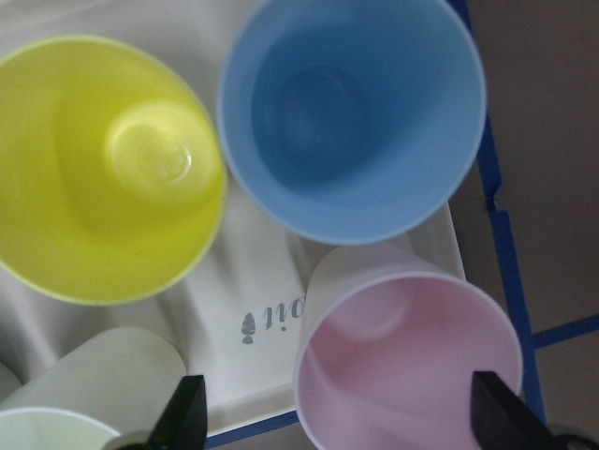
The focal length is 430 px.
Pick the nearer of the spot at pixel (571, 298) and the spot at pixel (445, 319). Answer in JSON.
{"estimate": "spot at pixel (445, 319)"}
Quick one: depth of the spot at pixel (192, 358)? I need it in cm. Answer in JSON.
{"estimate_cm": 22.6}
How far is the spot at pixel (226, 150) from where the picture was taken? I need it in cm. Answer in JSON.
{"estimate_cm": 12.0}
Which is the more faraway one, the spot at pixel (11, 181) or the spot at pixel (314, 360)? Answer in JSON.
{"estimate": "spot at pixel (314, 360)"}
